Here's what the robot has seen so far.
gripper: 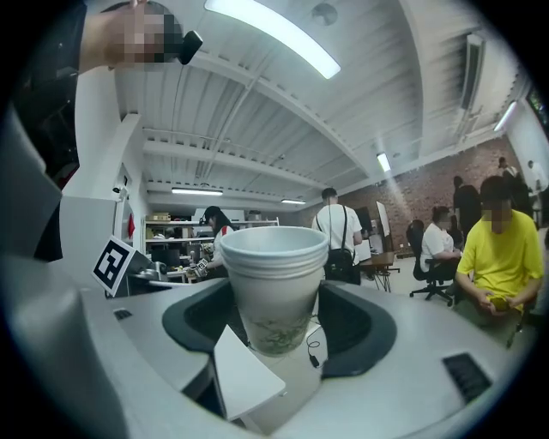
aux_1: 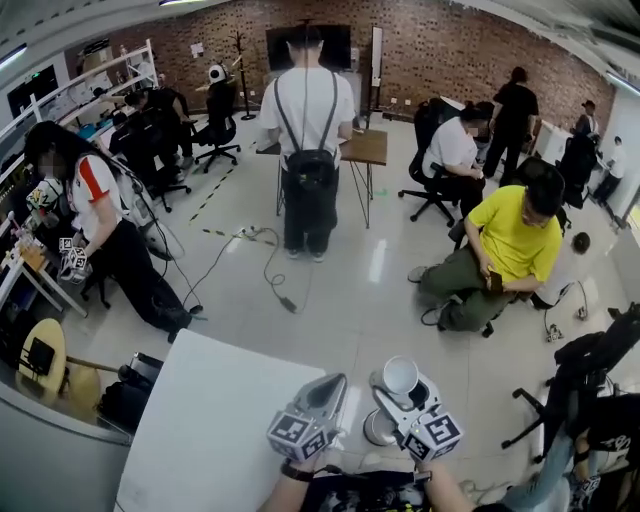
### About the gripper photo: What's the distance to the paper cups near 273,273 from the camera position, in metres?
0.06

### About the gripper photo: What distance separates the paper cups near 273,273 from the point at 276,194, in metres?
4.89

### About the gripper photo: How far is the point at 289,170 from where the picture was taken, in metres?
3.26

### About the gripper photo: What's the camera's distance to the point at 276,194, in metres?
4.87

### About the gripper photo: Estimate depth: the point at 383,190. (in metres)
3.36

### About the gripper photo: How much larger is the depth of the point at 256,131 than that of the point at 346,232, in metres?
0.84

